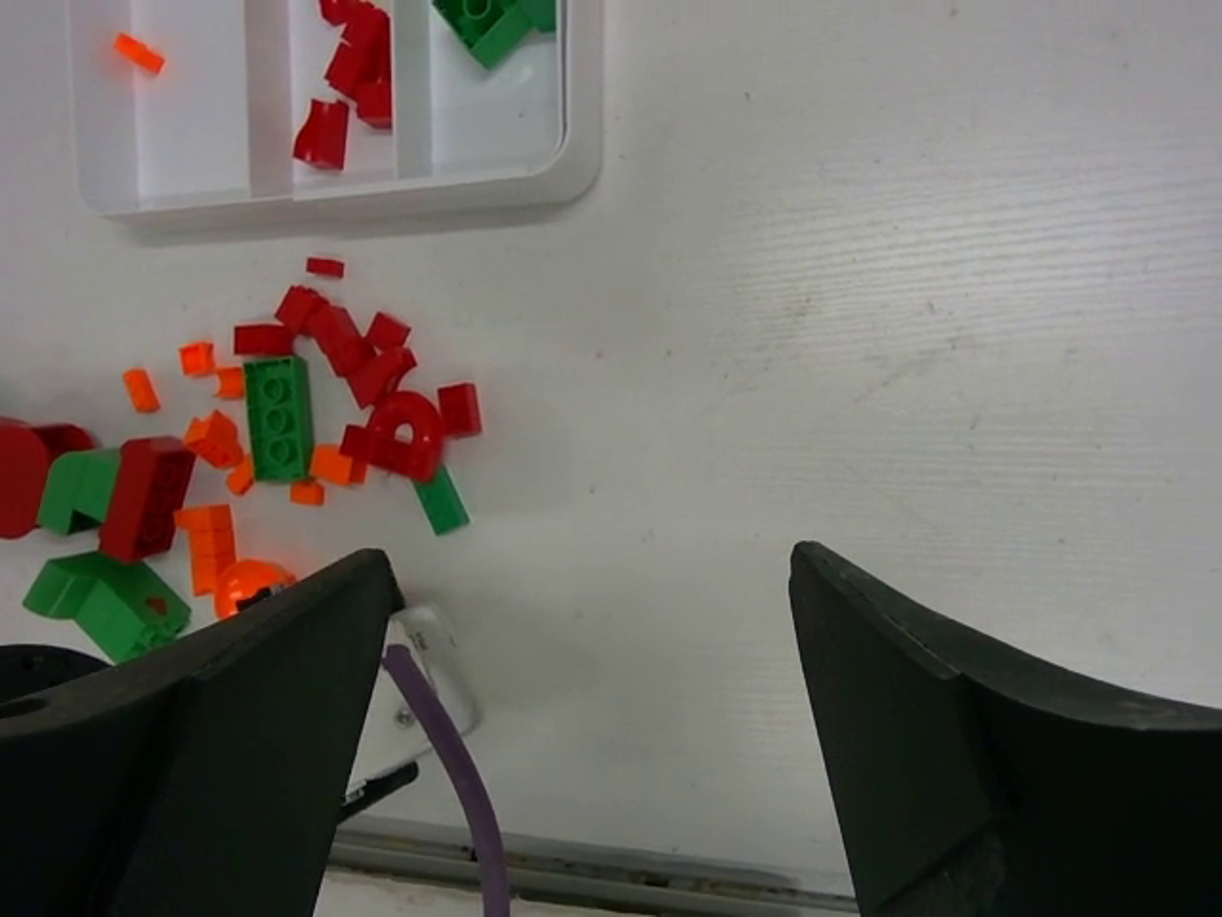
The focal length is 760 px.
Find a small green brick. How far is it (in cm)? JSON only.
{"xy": [277, 411], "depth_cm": 39.3}
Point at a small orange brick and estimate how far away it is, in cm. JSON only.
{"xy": [302, 491], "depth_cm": 39.3}
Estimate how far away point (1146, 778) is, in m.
0.05
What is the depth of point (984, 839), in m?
0.07
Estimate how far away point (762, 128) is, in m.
0.33
